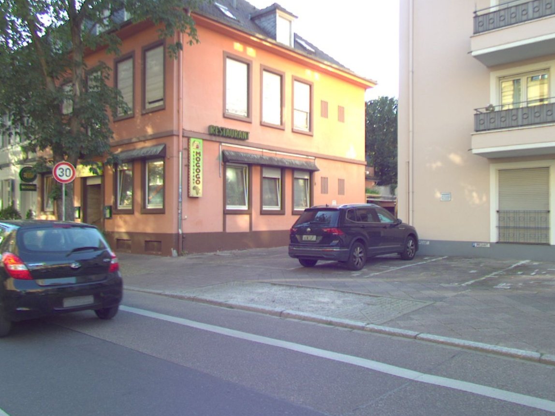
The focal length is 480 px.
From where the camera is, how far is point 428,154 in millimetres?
15340

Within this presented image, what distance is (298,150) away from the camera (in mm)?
21597

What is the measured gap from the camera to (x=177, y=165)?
16.6m

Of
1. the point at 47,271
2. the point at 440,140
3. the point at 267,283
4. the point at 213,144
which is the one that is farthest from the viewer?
the point at 213,144

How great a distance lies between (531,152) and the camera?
12959 mm

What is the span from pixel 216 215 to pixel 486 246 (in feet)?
30.5

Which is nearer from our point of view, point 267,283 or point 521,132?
point 267,283

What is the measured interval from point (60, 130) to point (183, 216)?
4770 mm

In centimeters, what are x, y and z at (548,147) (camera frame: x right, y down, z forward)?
(689, -149, 1212)

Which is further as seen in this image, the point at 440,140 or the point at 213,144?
the point at 213,144

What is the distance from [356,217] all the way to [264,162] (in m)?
7.84

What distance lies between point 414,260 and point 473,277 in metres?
3.64

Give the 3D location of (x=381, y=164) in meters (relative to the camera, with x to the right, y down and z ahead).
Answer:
(8.51, -3.46, 39.33)

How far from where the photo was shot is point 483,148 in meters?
13.0

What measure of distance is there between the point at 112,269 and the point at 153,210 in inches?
450

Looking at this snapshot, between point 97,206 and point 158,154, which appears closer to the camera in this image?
point 158,154

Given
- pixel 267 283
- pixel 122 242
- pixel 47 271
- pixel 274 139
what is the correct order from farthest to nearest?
1. pixel 274 139
2. pixel 267 283
3. pixel 122 242
4. pixel 47 271

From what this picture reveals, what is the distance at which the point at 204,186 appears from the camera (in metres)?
17.6

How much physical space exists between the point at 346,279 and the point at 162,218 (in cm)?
824

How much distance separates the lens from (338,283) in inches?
411

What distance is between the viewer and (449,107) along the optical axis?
14880 mm

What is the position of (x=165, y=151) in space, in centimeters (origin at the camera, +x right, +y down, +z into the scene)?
(-388, -188, 1672)

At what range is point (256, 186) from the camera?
1952 centimetres
